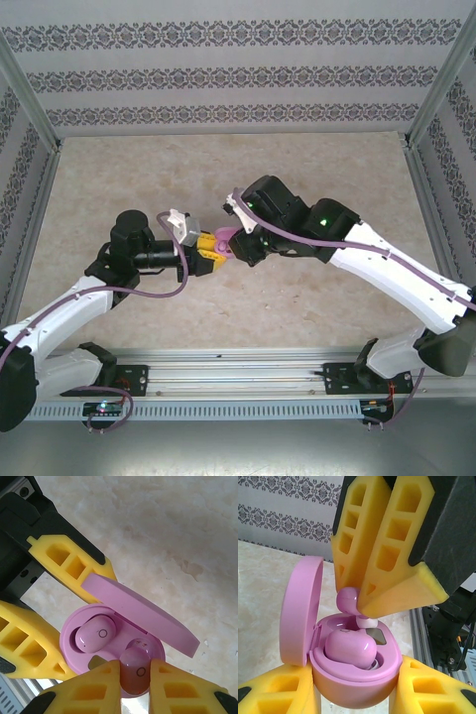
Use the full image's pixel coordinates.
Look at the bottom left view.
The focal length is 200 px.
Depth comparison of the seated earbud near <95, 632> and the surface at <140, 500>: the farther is the surface at <140, 500>.
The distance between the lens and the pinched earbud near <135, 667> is 85 millimeters.
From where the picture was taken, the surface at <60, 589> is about 399 millimeters away.
